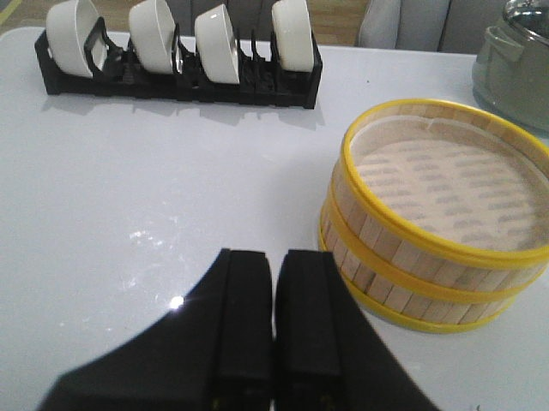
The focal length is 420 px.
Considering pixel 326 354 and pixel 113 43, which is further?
pixel 113 43

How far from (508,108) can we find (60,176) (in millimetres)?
675

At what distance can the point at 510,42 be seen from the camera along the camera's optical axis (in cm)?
65.1

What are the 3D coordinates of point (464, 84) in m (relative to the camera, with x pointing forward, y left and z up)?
(0.795, -0.355, 0.192)

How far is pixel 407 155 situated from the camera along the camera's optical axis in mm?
455

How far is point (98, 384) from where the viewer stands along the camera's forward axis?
6.2cm

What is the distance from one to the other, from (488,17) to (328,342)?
1099mm

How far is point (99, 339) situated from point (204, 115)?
1.180 feet

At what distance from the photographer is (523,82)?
65.8 centimetres

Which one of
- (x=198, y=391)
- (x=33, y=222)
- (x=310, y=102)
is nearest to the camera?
(x=198, y=391)

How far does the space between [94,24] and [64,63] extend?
8.6 centimetres

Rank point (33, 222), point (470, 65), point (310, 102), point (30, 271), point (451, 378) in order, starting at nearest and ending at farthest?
point (451, 378) < point (30, 271) < point (33, 222) < point (310, 102) < point (470, 65)

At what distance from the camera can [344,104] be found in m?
0.70

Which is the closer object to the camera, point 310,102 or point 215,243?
point 215,243

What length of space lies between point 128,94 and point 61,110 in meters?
0.10

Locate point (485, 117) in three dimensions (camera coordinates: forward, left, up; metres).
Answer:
(0.463, -0.229, 0.075)

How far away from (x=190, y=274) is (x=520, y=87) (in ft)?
1.91

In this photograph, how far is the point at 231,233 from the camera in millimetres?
473

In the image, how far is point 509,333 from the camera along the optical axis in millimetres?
419

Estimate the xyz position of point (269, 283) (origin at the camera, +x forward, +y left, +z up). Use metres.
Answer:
(0.098, 0.001, -0.023)

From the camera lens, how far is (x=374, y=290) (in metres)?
0.40

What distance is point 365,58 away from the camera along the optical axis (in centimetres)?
82.9
